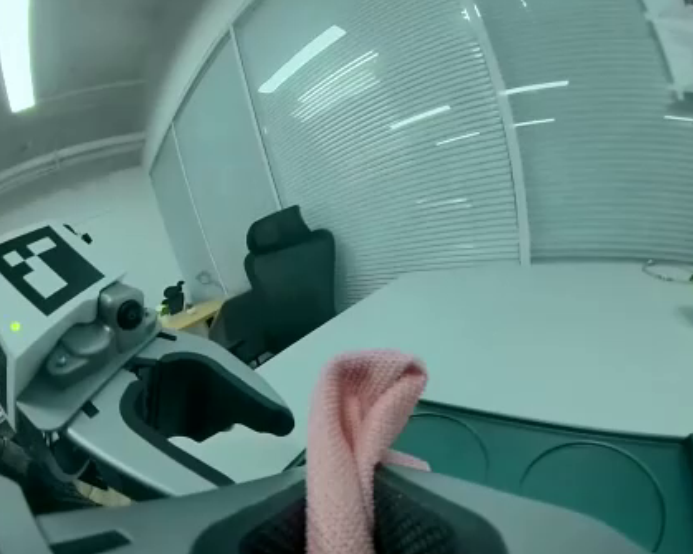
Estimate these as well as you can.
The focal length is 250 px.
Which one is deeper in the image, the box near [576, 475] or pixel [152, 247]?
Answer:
pixel [152, 247]
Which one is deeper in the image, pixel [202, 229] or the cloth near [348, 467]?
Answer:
pixel [202, 229]
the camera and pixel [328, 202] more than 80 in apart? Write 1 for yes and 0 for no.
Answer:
0
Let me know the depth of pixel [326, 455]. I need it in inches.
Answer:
2.6 in
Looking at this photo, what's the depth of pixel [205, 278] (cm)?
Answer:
219.3 cm
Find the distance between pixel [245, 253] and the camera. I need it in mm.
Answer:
1629 mm
